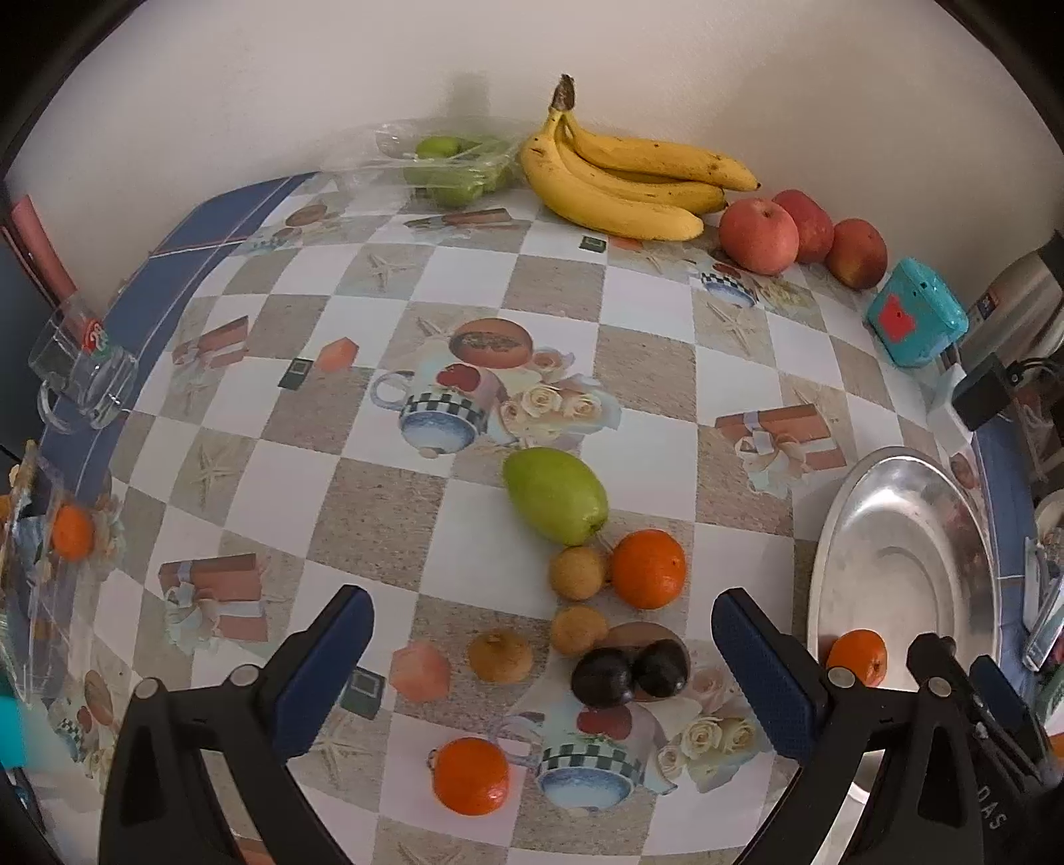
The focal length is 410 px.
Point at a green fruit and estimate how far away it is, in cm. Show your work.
Location: (559, 497)
Edge pixels: (515, 452), (594, 532)
Size in pixels = √((594 − 515)² + (532 − 452)²) = 112 px
True size ≈ 5.1 cm
Distance from the camera = focal length × true size / size in pixels = 410 × 5.1 / 112 = 18.7 cm
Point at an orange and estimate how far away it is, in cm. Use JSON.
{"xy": [648, 565], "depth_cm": 16.7}
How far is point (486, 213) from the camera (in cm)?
30.8
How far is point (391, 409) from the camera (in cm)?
22.5
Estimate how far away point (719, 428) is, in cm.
22.8
